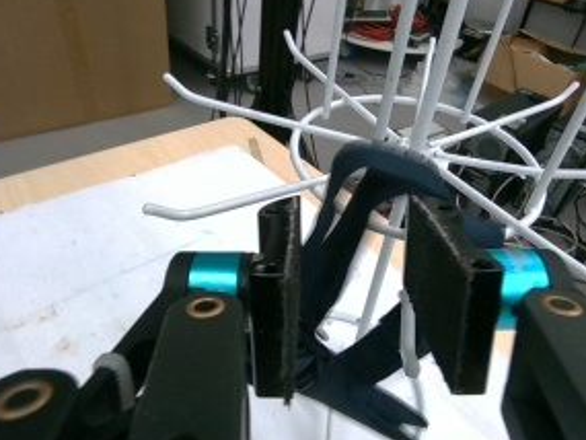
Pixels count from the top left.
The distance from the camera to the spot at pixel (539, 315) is 0.2 ft.
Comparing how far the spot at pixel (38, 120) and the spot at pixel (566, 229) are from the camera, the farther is the spot at pixel (38, 120).
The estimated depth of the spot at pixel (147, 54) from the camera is 6.2 ft.
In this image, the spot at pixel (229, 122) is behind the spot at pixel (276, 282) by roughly 1.8 ft.
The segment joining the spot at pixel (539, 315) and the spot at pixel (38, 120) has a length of 6.8 ft.
